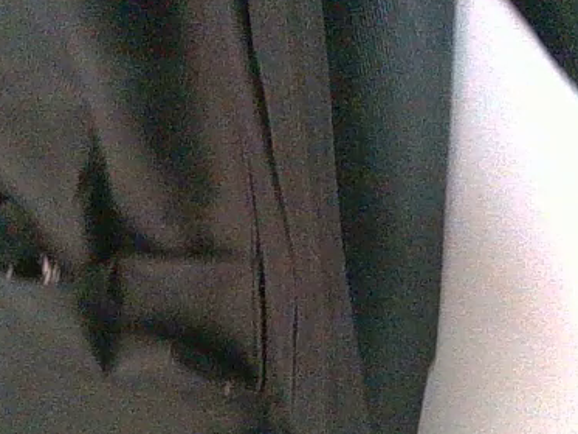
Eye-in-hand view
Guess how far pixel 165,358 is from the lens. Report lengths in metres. 0.232
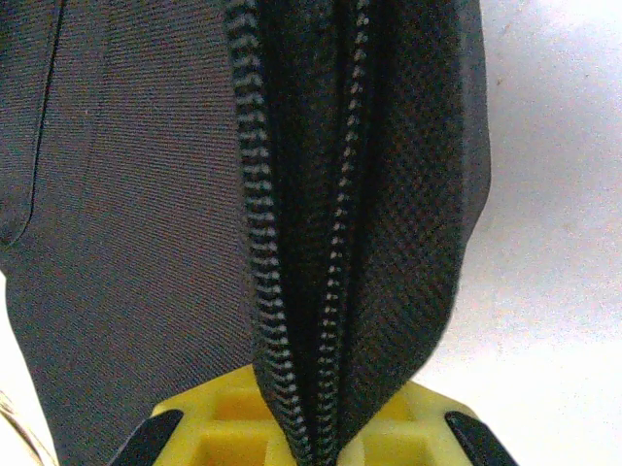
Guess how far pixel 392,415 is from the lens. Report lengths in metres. 0.065
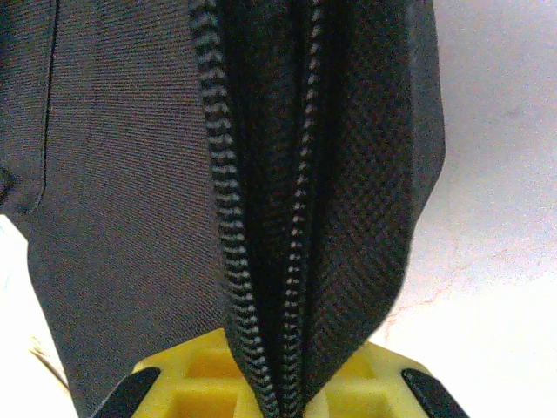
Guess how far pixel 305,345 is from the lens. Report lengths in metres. 0.060
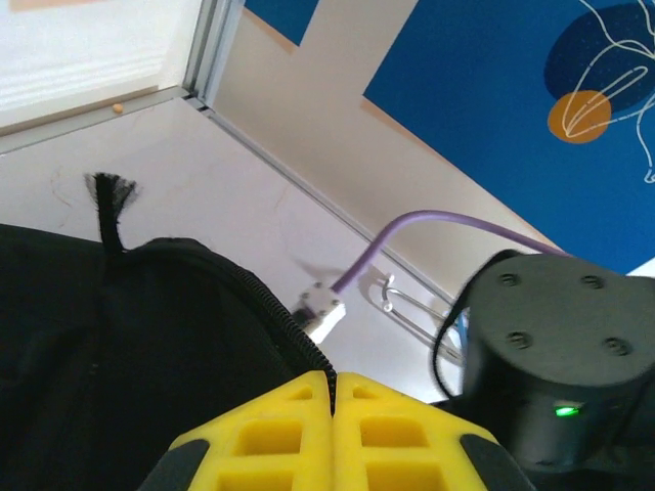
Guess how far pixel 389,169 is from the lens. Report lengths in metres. 0.590
